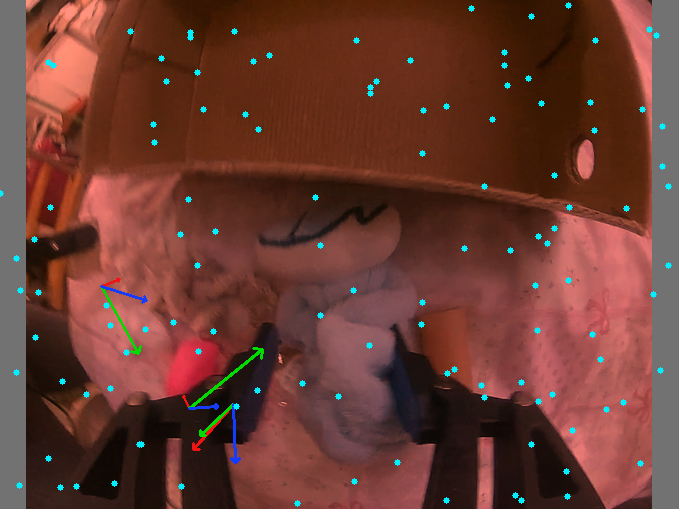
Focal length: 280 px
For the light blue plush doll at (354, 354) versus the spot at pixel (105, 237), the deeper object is the spot at pixel (105, 237).
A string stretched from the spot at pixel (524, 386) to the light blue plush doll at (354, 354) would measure 97 millimetres.
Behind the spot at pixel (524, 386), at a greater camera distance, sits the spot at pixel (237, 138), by 74 millimetres.
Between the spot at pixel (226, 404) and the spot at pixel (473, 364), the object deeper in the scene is the spot at pixel (473, 364).
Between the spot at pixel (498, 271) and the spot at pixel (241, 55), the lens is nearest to the spot at pixel (498, 271).
